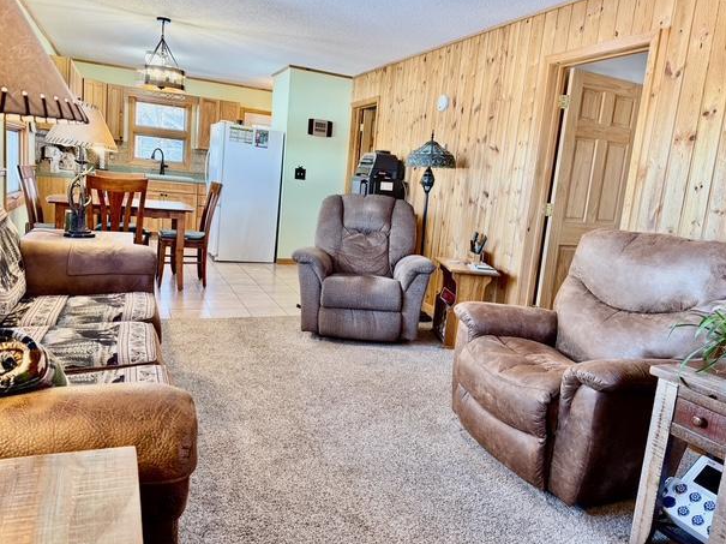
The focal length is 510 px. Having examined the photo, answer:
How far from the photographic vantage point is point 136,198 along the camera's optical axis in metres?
5.59

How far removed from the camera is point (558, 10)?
343cm

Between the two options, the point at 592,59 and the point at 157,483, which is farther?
the point at 592,59

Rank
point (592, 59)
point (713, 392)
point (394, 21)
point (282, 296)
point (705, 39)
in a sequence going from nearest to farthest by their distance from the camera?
point (713, 392) < point (705, 39) < point (592, 59) < point (394, 21) < point (282, 296)

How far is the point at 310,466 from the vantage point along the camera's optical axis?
2104mm

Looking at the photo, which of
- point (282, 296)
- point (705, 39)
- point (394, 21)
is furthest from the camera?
point (282, 296)

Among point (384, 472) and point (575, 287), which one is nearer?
point (384, 472)

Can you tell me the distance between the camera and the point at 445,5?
11.7ft

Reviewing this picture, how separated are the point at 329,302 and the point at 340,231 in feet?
2.49

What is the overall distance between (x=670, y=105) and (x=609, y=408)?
1795mm

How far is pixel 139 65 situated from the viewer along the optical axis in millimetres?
7143

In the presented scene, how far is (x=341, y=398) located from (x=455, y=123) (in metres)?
2.81

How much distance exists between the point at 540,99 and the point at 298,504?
305cm

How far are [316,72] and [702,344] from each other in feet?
17.6

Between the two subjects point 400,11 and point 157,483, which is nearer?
point 157,483

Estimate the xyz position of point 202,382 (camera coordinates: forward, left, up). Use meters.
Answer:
(2.80, 0.87, -0.60)

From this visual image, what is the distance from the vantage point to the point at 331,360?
10.9ft

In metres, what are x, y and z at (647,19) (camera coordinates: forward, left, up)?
(2.83, -1.58, 1.40)

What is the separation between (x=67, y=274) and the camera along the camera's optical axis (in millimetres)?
2596

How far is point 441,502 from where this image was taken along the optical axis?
6.36 feet

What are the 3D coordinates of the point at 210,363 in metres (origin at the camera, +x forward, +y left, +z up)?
(3.09, 0.91, -0.55)

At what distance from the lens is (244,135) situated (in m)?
6.06

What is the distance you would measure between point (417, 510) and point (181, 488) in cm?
99
